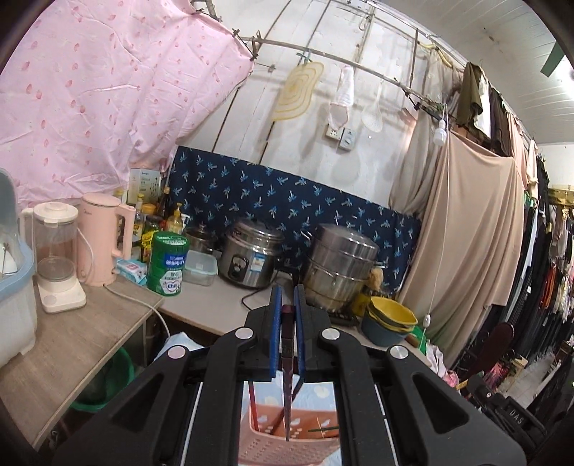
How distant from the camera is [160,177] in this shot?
102.3cm

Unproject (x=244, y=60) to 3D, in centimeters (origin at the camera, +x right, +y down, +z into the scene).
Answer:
(-24.2, -96.0, 93.9)

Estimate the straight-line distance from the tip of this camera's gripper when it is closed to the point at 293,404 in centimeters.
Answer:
46.3

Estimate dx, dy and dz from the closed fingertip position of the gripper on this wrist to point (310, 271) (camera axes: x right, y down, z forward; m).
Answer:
(0.090, 0.118, 0.721)

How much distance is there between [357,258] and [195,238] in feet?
2.37

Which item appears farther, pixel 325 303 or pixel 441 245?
pixel 441 245

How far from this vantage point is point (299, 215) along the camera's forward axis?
112.0cm

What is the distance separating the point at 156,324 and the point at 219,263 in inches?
16.13

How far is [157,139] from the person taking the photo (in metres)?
0.82

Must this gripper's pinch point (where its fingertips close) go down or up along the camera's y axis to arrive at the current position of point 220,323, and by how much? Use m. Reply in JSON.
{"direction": "down", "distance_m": 0.242}

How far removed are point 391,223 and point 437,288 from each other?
49.4cm

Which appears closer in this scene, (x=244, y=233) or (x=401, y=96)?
(x=244, y=233)

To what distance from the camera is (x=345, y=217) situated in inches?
44.43

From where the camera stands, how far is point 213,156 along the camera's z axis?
105.4 centimetres

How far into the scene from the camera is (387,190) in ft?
4.09

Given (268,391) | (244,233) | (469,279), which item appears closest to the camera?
(268,391)

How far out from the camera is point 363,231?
3.800 feet

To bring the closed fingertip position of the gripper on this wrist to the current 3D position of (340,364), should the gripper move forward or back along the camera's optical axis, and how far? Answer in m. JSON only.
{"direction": "back", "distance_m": 0.071}

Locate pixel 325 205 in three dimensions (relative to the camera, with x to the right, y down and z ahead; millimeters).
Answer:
(192, -141, 1113)

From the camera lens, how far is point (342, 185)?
4.012 feet

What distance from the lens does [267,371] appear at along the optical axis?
0.06 m

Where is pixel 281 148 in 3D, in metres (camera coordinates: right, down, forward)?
(-0.032, -0.471, 1.168)

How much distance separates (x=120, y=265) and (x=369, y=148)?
53.55 inches

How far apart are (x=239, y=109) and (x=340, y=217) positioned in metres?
0.84

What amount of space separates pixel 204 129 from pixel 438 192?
1.36m

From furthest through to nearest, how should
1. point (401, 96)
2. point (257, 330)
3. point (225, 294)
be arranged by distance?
point (401, 96) → point (225, 294) → point (257, 330)

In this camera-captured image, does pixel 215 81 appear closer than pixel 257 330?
No
